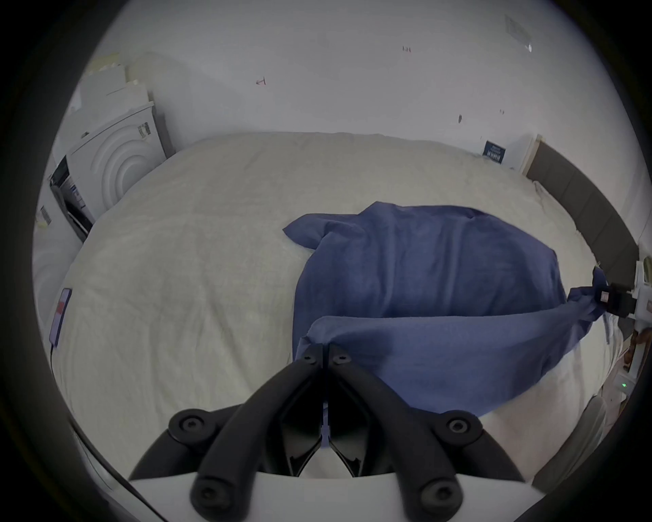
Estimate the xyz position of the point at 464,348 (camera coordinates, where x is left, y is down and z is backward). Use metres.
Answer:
(-0.130, 0.082, -0.140)

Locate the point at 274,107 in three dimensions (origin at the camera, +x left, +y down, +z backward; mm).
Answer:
(246, -732, -703)

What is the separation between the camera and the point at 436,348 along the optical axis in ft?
0.454

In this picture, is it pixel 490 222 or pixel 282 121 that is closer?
pixel 490 222

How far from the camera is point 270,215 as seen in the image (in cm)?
31.2

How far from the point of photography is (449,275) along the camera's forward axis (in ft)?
0.799

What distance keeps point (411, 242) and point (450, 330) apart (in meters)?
0.166

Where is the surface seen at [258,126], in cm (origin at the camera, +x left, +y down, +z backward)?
(34.2, -67.6, -77.6)

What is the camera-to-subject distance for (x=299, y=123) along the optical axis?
2.522ft

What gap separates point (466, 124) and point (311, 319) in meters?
1.172

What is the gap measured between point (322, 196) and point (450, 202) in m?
0.295

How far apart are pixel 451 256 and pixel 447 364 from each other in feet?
0.595

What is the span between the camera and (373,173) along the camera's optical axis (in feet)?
1.423

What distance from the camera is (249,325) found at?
0.199 m

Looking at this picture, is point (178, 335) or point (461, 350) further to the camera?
point (178, 335)

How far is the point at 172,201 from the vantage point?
35.2cm

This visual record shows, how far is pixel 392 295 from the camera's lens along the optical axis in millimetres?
226

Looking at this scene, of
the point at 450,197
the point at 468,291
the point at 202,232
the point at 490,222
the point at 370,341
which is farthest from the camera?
the point at 450,197

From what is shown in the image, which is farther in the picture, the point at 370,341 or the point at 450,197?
the point at 450,197

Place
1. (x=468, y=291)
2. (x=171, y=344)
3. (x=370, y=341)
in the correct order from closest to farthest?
(x=370, y=341), (x=171, y=344), (x=468, y=291)

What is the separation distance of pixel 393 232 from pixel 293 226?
14.5 centimetres

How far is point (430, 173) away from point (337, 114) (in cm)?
56.4

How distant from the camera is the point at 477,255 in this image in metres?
0.267
